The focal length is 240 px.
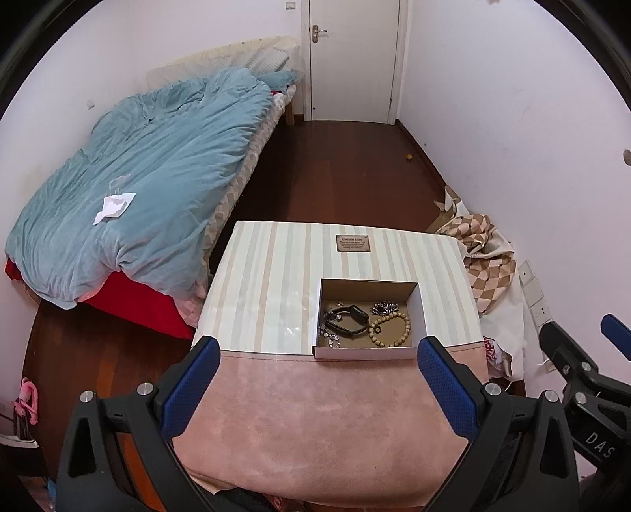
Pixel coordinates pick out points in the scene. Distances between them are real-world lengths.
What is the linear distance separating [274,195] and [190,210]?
3.124 ft

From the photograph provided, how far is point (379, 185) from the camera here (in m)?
1.436

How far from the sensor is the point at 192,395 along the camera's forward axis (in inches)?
3.00

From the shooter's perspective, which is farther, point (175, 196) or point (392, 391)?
point (175, 196)

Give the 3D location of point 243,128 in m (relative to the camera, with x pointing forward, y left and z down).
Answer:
(0.750, 0.268, -0.506)

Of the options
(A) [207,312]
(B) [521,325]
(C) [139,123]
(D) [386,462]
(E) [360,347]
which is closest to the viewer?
(D) [386,462]

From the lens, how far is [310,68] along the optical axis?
165.9 centimetres

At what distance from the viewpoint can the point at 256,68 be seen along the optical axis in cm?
150.2

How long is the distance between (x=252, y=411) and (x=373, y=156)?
1.798 meters

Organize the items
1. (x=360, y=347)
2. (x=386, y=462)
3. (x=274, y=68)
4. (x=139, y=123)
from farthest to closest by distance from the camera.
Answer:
(x=274, y=68)
(x=139, y=123)
(x=360, y=347)
(x=386, y=462)

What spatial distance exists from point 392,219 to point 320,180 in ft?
1.722

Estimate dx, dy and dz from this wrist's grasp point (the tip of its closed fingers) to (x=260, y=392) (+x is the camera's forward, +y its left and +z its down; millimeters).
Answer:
(224, 93, 171)

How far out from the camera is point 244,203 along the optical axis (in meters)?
1.334

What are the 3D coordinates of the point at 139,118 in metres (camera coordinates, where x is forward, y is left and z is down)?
(1.137, 1.277, -1.073)

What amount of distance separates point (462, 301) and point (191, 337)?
2.385 ft

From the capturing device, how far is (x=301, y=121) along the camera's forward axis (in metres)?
2.128

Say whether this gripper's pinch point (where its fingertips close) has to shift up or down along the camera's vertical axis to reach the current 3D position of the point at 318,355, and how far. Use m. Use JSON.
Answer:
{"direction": "down", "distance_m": 0.109}

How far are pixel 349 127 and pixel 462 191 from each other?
1.362m

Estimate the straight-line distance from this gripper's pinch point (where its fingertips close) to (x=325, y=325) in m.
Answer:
0.301

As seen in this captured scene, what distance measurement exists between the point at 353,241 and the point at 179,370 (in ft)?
1.635

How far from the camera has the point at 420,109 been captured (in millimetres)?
1518

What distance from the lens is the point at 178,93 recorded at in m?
1.215

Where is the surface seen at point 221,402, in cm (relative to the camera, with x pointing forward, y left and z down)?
(33.8, 16.1, 22.7)

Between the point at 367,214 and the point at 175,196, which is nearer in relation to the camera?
the point at 175,196

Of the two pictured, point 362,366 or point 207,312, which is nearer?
point 362,366

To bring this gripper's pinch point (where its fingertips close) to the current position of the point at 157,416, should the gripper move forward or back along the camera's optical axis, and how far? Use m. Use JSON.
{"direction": "back", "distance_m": 0.075}

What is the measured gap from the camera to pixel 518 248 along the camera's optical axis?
0.742 meters
